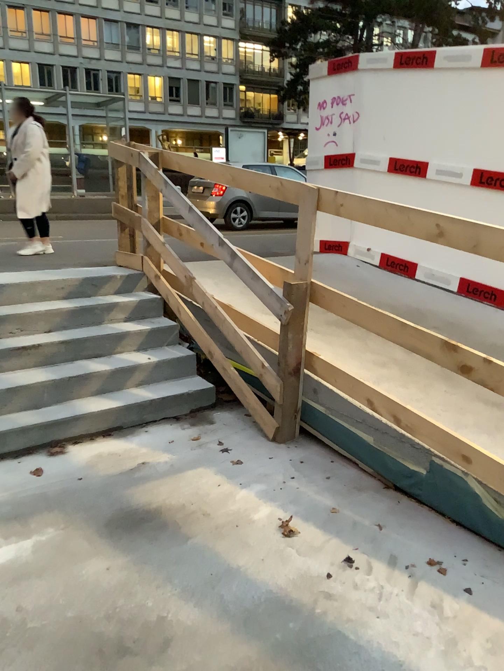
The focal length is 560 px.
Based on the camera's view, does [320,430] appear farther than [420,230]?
Yes

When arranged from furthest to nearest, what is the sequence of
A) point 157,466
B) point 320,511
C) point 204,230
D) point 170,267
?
point 170,267, point 204,230, point 157,466, point 320,511

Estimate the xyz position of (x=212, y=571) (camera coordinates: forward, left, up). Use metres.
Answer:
(2.26, 0.16, -0.99)

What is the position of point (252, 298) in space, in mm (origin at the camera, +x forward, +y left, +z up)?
(4469, -9, 235)

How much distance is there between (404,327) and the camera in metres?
2.60

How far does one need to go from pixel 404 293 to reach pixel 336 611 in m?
3.41

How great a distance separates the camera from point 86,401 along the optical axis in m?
3.58

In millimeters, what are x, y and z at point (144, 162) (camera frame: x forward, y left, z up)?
(4270, 817, 1271)

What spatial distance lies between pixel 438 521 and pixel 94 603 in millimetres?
1529

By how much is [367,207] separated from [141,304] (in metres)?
2.29

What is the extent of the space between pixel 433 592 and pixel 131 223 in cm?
356

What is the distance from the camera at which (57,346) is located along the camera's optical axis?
386 cm

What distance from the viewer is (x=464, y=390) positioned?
3.16 metres

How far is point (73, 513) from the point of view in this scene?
8.73ft

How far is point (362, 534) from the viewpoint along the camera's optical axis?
2.47m

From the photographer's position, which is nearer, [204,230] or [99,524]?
[99,524]

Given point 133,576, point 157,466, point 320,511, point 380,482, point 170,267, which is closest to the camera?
point 133,576

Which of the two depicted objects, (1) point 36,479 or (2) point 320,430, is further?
(2) point 320,430

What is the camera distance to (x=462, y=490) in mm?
2477

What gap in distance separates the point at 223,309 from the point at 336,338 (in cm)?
83

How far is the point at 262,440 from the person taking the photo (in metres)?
3.41

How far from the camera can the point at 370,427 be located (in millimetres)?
2943

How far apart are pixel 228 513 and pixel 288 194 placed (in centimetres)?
175
